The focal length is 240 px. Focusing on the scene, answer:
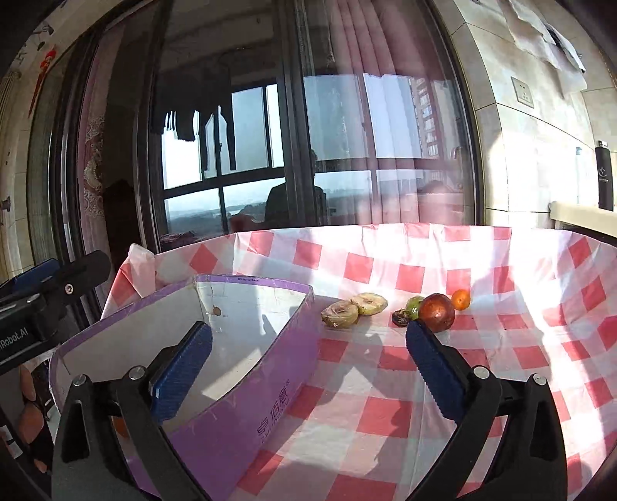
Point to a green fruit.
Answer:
(413, 305)

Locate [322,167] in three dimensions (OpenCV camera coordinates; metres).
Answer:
(0.036, -0.248, 0.629)

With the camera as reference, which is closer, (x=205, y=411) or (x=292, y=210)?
(x=205, y=411)

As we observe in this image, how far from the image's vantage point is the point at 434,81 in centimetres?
53.7

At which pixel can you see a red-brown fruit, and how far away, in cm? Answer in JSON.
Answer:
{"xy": [437, 312], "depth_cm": 33.7}

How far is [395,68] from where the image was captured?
565 mm

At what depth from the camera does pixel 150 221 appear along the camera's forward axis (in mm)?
650

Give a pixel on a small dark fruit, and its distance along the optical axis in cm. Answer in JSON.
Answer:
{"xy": [399, 318], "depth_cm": 39.5}

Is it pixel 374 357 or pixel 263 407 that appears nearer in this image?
pixel 263 407

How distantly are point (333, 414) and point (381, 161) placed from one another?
69.5 cm

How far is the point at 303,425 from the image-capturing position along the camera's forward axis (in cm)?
22.2

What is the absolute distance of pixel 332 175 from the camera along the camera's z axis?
658 millimetres

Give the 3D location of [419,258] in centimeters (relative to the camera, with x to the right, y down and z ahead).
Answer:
(21.9, 0.4, 44.2)

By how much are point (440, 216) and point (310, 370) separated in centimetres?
63.1

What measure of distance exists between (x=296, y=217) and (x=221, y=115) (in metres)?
0.429

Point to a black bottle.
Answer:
[604, 175]

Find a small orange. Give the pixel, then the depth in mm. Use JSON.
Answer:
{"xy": [461, 300], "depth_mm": 394}

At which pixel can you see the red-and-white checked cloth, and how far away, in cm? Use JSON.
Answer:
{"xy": [386, 416], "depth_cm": 21.8}

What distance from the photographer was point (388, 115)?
2.064 feet

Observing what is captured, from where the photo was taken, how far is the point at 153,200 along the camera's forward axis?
0.653 meters

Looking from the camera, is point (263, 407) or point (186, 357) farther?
point (263, 407)

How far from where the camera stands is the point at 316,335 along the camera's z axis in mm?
320

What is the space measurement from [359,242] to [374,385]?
0.283 meters
